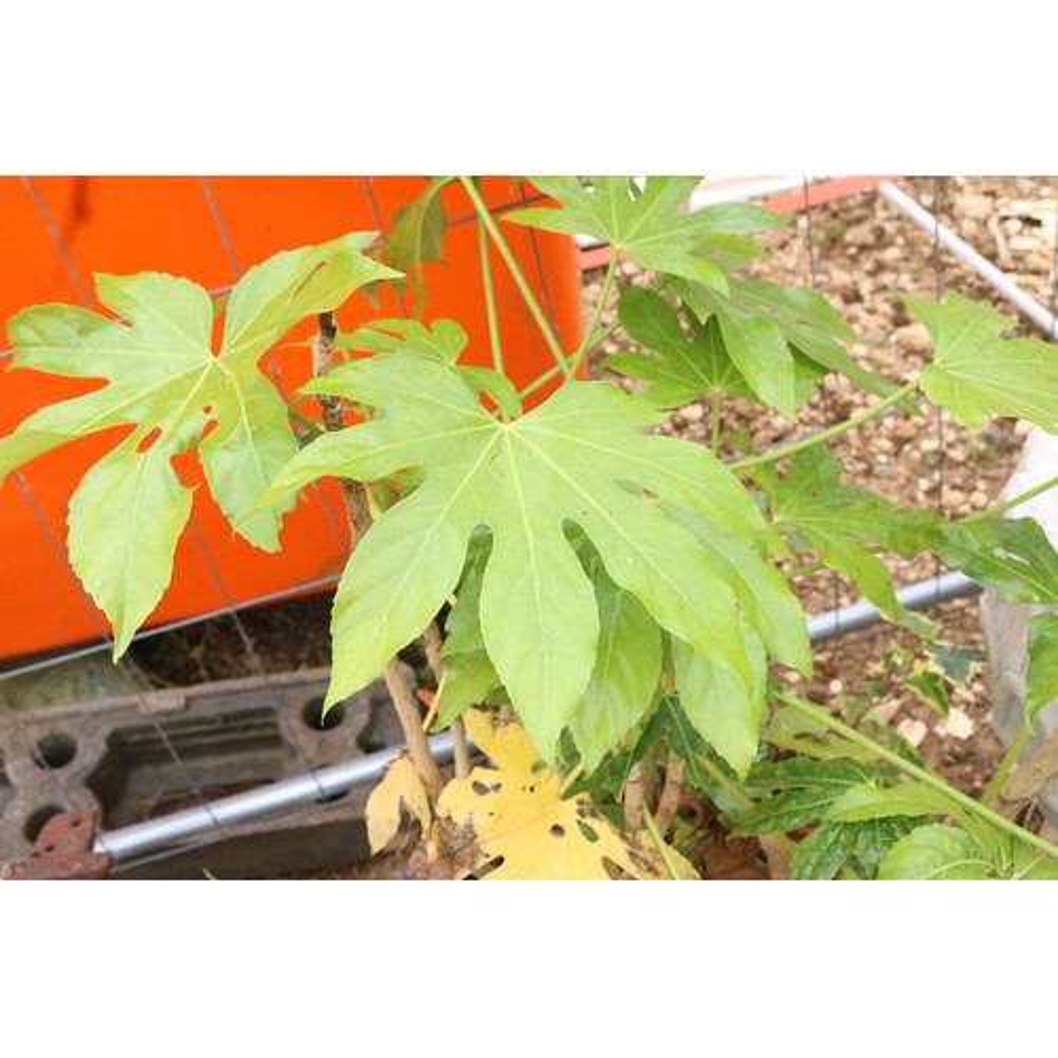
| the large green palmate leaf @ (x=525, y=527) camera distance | 40.8 inches. |
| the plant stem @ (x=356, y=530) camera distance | 45.8 inches. |
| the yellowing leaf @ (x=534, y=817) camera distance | 51.1 inches. |
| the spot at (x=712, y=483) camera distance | 40.9 inches. |
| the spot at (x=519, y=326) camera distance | 69.9 inches. |
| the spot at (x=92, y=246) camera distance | 62.5 inches. |
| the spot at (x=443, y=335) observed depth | 46.4 inches. |
